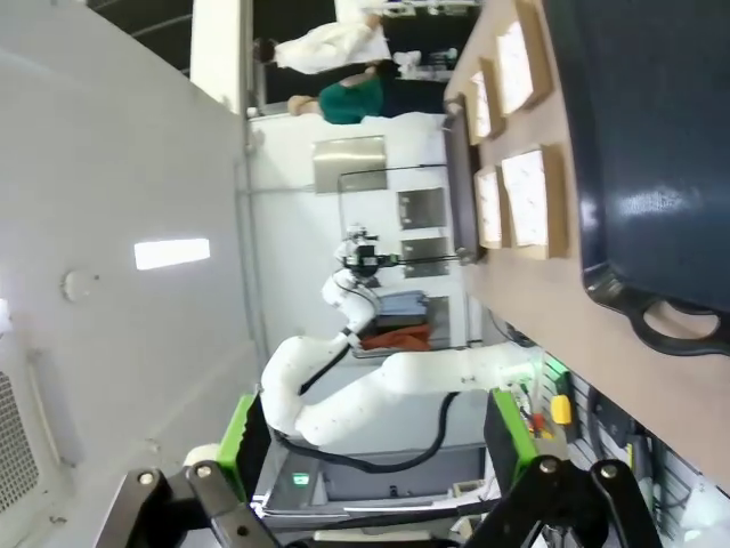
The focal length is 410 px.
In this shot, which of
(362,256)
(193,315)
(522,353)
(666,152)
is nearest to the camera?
(666,152)

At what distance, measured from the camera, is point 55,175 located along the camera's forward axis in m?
1.563

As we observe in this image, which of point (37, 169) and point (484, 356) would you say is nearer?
point (484, 356)

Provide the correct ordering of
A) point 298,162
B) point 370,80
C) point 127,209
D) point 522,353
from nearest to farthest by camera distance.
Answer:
point 522,353
point 127,209
point 370,80
point 298,162

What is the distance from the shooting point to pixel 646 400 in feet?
0.993

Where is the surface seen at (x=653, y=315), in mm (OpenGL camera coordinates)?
(230, -26, -274)

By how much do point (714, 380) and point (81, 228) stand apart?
2.368 metres

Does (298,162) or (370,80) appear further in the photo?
(298,162)

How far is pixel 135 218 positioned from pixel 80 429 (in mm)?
1335

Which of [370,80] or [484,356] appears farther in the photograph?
[370,80]

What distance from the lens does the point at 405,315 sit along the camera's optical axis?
454.5 centimetres

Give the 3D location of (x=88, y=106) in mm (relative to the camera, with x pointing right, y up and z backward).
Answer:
(-1546, 984, -1773)

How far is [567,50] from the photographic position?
341 mm

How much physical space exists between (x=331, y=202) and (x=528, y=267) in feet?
13.260

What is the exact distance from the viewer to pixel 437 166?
4.482 m

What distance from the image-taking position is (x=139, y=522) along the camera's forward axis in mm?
73

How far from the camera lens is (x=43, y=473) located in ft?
4.144

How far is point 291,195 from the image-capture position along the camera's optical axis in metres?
4.500

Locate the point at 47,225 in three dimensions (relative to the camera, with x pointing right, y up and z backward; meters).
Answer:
(-1.511, 0.275, -1.525)

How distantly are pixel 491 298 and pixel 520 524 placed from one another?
83.4 cm

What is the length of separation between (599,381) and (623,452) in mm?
280

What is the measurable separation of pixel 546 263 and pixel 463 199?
52.0 cm

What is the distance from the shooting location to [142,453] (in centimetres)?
208.5
